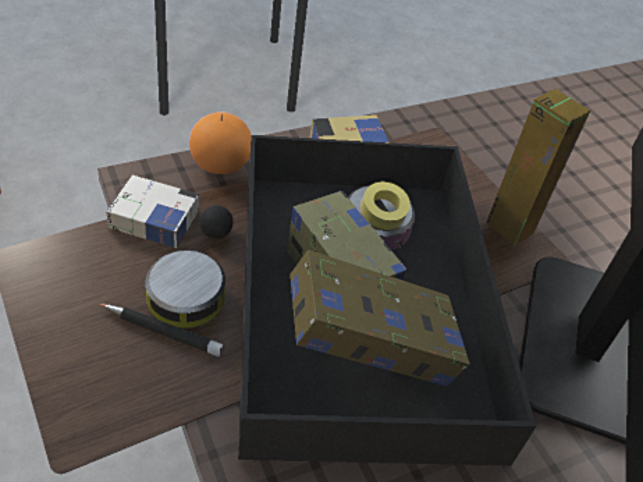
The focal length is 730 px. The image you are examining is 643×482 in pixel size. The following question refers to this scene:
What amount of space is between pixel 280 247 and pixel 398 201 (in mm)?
150

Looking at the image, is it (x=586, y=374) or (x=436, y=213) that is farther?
(x=436, y=213)

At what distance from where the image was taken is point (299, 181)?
0.943 m

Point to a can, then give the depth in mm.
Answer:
(185,289), 767 mm

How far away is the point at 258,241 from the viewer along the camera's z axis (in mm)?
867

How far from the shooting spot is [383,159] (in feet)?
3.022

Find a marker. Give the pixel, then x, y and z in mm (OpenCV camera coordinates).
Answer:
(167, 329), at (-159, 91, 758)

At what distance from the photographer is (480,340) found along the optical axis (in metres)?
0.798

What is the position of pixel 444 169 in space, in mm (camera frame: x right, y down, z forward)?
(159, -93, 939)

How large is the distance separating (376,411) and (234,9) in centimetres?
210.2

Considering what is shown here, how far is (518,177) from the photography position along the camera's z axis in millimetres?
861

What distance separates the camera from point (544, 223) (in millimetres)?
954

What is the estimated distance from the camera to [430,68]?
242.5cm

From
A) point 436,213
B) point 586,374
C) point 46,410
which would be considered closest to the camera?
point 46,410

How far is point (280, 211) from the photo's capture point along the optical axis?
90.5cm

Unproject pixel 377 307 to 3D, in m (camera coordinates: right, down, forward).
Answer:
(0.052, 0.061, 0.683)

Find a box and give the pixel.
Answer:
(536, 165)

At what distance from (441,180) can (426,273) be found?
0.495ft

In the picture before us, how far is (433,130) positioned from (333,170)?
0.207 m

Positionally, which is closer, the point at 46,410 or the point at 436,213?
the point at 46,410
